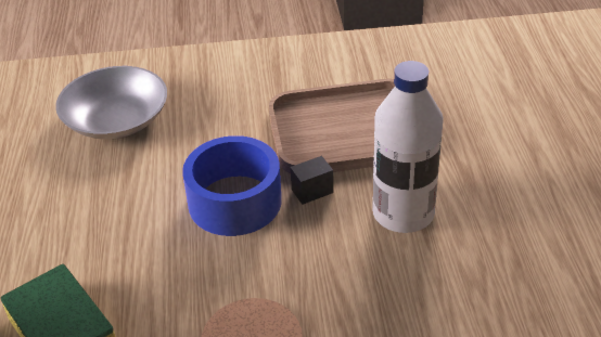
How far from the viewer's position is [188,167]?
0.87m

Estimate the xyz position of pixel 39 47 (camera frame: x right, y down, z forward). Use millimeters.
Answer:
(-805, -375, 2725)

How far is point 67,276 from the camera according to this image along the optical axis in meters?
0.79

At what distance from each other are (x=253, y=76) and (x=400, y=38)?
0.20 meters

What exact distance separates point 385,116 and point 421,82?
0.05 meters

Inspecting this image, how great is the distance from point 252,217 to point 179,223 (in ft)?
0.26

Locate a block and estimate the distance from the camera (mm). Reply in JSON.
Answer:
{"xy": [311, 180], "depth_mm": 875}

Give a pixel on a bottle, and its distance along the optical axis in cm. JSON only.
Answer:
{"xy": [407, 152], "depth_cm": 78.7}

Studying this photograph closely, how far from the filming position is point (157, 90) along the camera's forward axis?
39.58 inches

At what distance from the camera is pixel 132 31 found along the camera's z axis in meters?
2.77

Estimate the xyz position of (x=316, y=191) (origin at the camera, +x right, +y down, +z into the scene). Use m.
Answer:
(0.016, 0.023, 0.888)

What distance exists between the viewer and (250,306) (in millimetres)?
794

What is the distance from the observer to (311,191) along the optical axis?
0.89 m

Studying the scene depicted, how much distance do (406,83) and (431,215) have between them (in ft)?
0.53

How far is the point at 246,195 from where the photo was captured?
835 millimetres

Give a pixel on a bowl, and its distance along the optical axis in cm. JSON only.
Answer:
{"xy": [112, 102], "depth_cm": 102.0}

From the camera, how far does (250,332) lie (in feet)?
2.54
